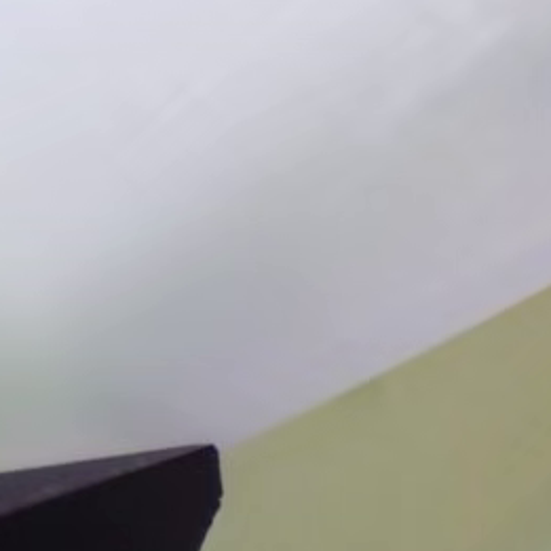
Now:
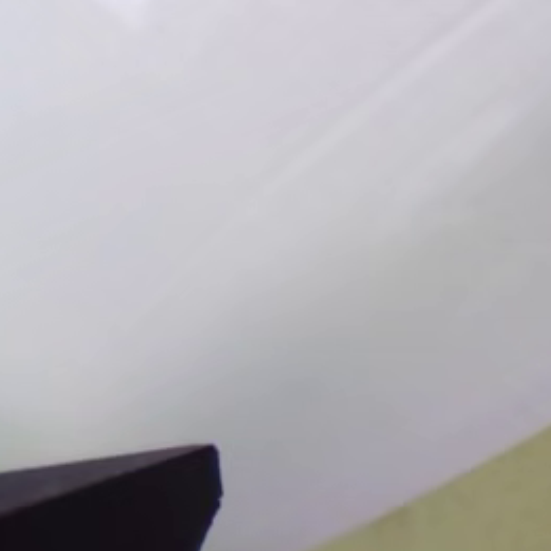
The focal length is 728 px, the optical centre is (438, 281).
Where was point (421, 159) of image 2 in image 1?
[410, 0]
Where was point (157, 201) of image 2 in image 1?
[125, 43]
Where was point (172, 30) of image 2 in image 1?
out of view
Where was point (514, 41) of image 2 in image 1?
out of view
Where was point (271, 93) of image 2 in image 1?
out of view
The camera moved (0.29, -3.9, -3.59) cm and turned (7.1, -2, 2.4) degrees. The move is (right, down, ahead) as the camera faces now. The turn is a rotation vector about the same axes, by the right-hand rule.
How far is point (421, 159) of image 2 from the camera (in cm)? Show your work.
Same point in image 1: (410, 0)
Lens distortion: too large to triangulate
Depth ~ 49.3 cm
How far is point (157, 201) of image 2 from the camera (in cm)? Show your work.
Same point in image 1: (125, 43)
Lens distortion: too large to triangulate
Depth ~ 50.5 cm
